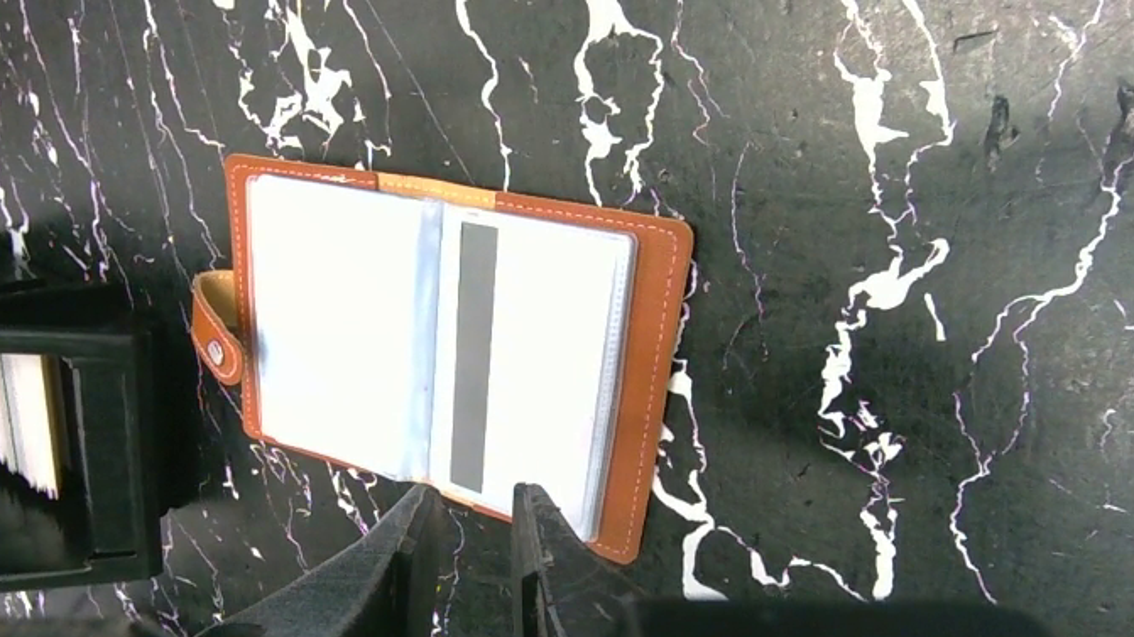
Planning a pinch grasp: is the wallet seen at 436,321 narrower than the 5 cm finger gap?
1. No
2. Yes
1
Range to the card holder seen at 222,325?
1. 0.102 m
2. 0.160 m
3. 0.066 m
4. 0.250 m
4
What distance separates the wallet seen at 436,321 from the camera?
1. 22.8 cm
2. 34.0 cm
1
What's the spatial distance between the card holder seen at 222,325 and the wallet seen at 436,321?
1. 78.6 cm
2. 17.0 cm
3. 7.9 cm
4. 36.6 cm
3
